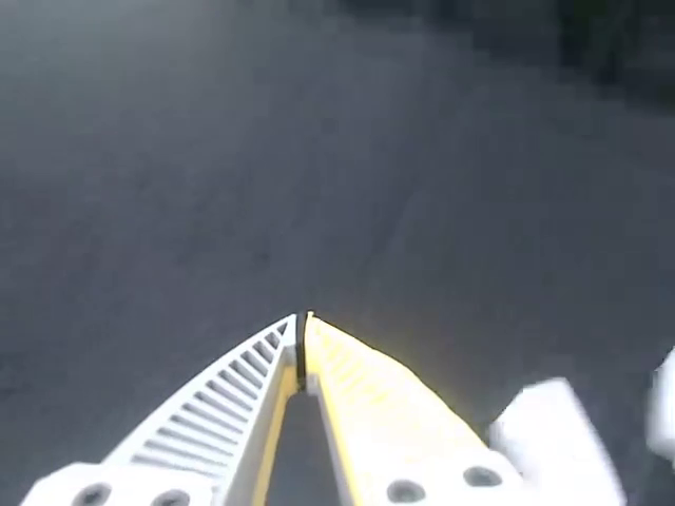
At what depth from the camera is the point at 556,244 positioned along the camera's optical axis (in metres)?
0.29

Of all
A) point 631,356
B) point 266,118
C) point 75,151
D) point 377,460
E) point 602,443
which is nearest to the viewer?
point 377,460

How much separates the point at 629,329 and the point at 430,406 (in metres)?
0.22

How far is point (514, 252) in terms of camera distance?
283mm

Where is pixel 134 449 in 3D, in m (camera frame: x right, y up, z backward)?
(-0.032, -0.034, -0.080)

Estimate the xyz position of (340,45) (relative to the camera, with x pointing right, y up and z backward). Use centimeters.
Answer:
(1.2, 17.1, -40.9)

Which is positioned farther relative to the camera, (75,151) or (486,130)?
(486,130)

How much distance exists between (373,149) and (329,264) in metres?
0.10

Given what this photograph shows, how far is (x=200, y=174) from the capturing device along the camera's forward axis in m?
0.29

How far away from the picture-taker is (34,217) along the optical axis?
260mm

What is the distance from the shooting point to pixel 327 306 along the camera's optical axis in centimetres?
24.6

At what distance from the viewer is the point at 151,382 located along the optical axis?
0.697 feet

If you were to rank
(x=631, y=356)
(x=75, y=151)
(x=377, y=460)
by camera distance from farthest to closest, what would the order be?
(x=75, y=151)
(x=631, y=356)
(x=377, y=460)

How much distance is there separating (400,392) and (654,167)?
352 millimetres

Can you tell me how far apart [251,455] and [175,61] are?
1.142 ft

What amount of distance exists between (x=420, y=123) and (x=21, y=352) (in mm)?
282

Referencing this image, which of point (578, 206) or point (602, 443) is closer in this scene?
point (602, 443)

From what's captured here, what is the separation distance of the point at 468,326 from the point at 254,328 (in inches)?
4.31

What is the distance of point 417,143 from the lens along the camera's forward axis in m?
0.34

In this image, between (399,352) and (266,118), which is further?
(266,118)

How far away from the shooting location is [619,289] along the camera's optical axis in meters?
0.28

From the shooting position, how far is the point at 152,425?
86mm

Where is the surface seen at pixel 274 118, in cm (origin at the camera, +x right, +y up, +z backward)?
(-3.6, 9.0, -33.6)
